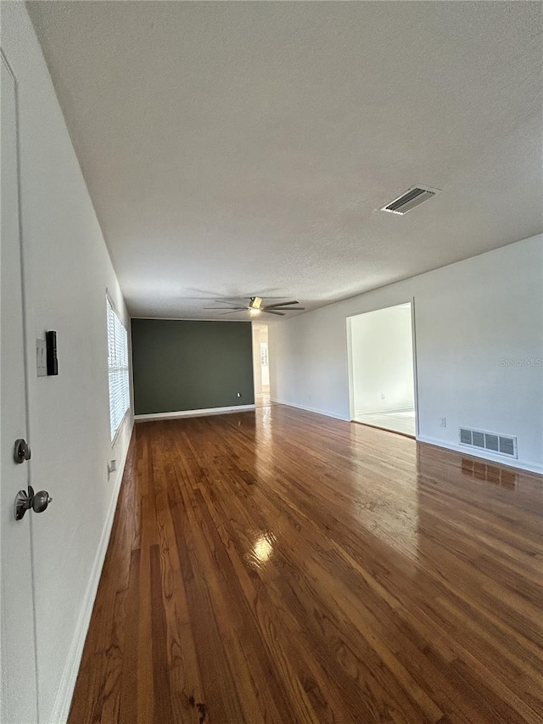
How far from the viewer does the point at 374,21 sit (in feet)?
3.58

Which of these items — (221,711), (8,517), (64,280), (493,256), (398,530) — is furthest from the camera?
(493,256)

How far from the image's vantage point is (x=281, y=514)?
259 centimetres

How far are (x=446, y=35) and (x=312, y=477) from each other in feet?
11.2

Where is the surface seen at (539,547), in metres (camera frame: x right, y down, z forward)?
(1.80, 1.25, 2.05)

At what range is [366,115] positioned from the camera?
4.97 ft

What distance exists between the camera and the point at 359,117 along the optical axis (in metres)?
1.52

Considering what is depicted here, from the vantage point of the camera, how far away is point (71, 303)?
1567 millimetres

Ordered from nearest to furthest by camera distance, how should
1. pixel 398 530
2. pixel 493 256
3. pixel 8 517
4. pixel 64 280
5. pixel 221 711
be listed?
pixel 8 517 → pixel 221 711 → pixel 64 280 → pixel 398 530 → pixel 493 256

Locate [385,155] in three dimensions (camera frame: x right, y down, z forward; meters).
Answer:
(0.68, -1.23, 1.82)

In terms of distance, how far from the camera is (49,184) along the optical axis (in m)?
1.25

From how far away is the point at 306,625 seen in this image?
58.9 inches

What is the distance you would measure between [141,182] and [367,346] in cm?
612

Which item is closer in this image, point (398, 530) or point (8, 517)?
point (8, 517)

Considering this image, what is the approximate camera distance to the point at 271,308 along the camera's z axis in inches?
227

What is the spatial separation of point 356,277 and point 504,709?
436 cm

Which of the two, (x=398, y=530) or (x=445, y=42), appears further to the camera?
(x=398, y=530)

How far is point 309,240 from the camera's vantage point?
10.2 feet

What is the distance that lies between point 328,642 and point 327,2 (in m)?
2.54

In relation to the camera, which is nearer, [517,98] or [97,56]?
[97,56]

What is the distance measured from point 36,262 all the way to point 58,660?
1438 millimetres

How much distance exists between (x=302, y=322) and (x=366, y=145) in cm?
643

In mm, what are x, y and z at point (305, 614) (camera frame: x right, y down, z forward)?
(172, 1299, 1563)
